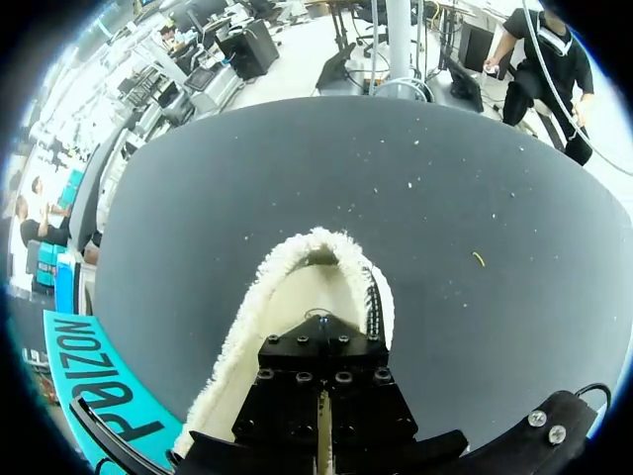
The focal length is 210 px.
(1) Which lies at the greater depth: point (410,243) or the cream collar at (259,291)?
Solution: It's point (410,243).
(2) Is point (166,326) nearer to the camera than point (405,92), or the other way round?
Solution: Point (166,326), I think.
(3) What depth does the camera see point (168,173) at?
Solution: Estimated at 0.214 meters.
(4) Estimate depth: point (349,161).
Solution: The camera is 0.153 meters from point (349,161).
(5) What's the range from the camera to point (210,159)?
Solution: The camera is 0.194 meters from point (210,159).
(6) What's the z-distance of point (235,270) from the camera?
Solution: That's 0.153 meters.
